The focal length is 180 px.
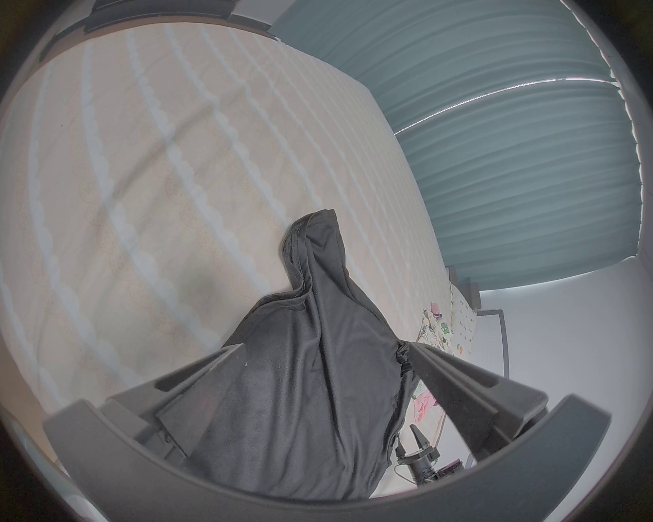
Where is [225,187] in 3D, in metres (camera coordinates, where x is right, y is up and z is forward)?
(-0.109, 0.080, 0.168)

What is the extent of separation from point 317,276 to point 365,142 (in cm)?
48.4

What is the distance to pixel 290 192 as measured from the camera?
9.22 inches

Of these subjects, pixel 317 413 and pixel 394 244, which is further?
pixel 394 244

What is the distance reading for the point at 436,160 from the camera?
111.0 cm

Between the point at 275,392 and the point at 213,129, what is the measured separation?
312 millimetres

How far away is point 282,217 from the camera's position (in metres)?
0.218

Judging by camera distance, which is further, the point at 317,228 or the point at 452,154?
the point at 452,154

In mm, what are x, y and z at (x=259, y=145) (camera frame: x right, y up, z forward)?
(-90, 157, 206)

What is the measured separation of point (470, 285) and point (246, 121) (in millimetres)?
2104

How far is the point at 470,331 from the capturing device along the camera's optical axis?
3.637 ft

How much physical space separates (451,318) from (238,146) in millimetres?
1452

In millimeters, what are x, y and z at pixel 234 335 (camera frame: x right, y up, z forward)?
(-87, -72, 150)

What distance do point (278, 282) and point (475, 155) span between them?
1574 millimetres

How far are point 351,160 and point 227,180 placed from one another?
312 millimetres

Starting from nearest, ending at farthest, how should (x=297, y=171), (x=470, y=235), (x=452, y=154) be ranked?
(x=297, y=171), (x=452, y=154), (x=470, y=235)

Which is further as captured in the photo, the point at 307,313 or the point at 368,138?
the point at 368,138

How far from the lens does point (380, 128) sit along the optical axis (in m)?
0.686

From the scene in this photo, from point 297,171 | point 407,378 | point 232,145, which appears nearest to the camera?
point 232,145

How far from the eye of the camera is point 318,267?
241mm

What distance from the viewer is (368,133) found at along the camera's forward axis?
53.3cm

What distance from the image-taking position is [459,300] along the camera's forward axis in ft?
3.818

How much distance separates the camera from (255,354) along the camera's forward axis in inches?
6.24
